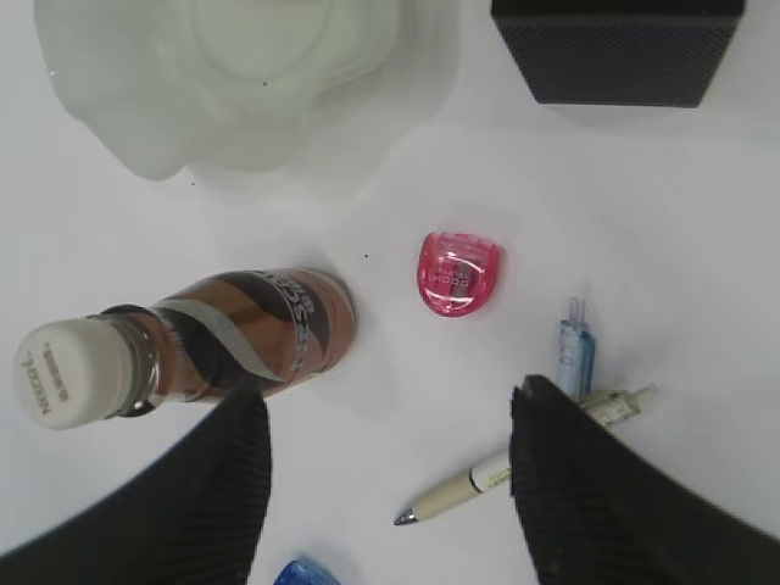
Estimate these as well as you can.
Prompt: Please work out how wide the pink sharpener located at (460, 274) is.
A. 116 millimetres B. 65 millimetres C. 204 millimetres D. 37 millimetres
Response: D

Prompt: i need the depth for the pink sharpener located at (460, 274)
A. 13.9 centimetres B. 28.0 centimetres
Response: B

